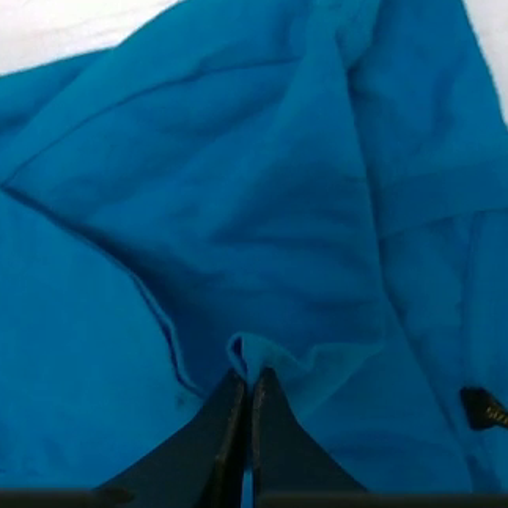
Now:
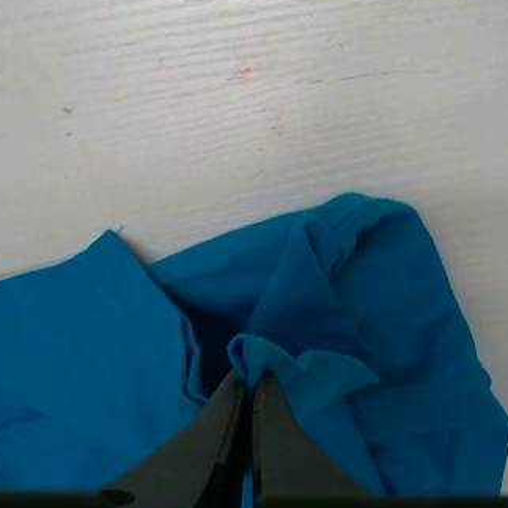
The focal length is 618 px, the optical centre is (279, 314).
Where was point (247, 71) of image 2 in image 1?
out of view
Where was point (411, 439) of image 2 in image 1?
[421, 233]
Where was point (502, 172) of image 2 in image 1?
out of view
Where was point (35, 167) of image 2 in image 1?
out of view
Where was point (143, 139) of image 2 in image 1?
out of view
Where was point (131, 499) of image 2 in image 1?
on the gripper
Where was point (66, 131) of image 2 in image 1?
out of view
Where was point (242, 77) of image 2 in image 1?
out of view
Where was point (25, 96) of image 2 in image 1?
out of view
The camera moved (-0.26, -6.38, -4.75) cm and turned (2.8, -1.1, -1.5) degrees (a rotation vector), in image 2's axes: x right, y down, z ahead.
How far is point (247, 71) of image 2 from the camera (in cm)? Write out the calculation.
In image 1: out of view, so can't triangulate
Depth by eye ≈ 20.7 cm
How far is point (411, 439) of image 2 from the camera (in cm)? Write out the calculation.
In image 1: (421, 233)
Lens distortion: small
With the camera's turn undone = (421, 233) rotated by (-2.8, 1.1, 1.5) degrees = (434, 267)
Shift in y = 267 - 439 = -172 px
Pixels from centre = 267 - 314 = -47 px
Depth = (focal length × move down - pixels from centre × move ahead) / shift = (618 × (-6.38) - (-47) × (-4.75)) / (-172) = (-3942.84 - 223.25) / (-172) = -4166.09 / (-172) = 24.2 cm
